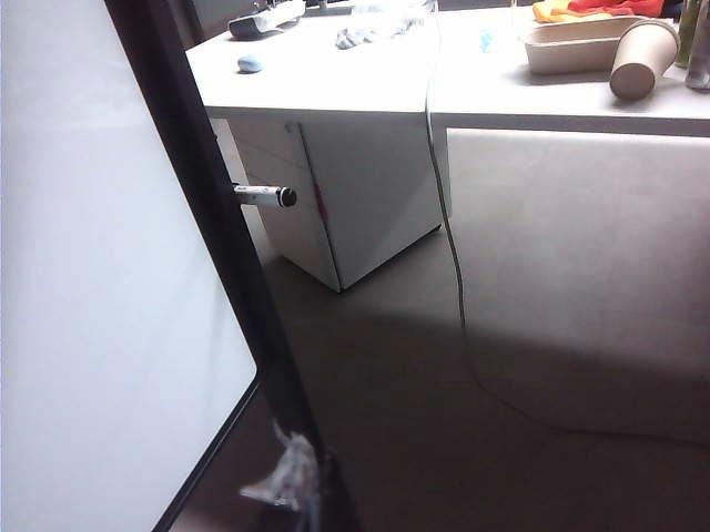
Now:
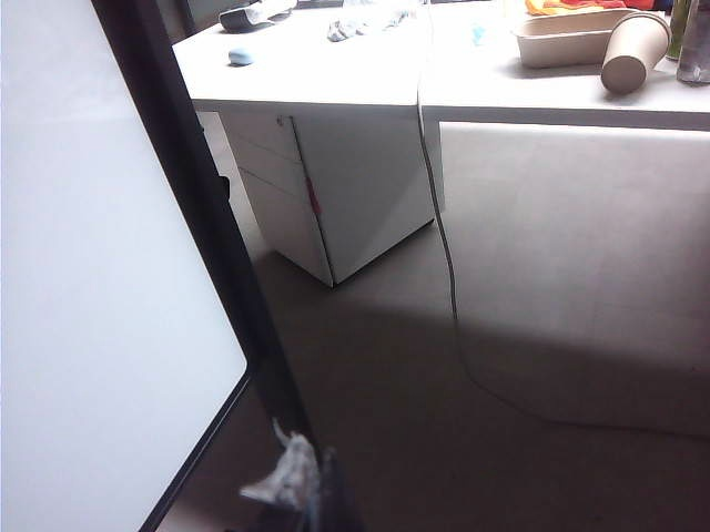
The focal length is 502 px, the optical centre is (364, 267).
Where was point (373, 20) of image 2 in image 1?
[381, 28]
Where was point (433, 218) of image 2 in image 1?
[440, 224]
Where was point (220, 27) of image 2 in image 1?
[228, 34]
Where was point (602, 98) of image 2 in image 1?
[611, 104]
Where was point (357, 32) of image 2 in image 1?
[365, 40]
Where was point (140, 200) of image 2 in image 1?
[152, 206]
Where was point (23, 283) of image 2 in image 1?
[38, 287]
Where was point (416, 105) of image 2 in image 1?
[424, 112]
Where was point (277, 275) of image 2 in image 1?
[285, 280]
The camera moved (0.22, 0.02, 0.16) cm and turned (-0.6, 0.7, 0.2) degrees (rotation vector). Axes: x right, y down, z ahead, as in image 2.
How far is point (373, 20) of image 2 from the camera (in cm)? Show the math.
Match in image 1: (381, 28)
Lens distortion: small
Corrected for the turn = (381, 28) rotated by (0.6, -0.7, -0.2) degrees = (374, 22)
Shift in y = 22 - 20 = 2 px, too small to triangulate
Estimated depth: about 108.9 cm
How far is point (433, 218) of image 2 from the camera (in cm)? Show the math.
Match in image 1: (440, 224)
Lens distortion: small
Corrected for the turn = (440, 224) rotated by (0.6, -0.7, -0.2) degrees = (434, 219)
Shift in x = 434 - 433 = 1 px, too small to triangulate
Estimated depth: about 181.6 cm
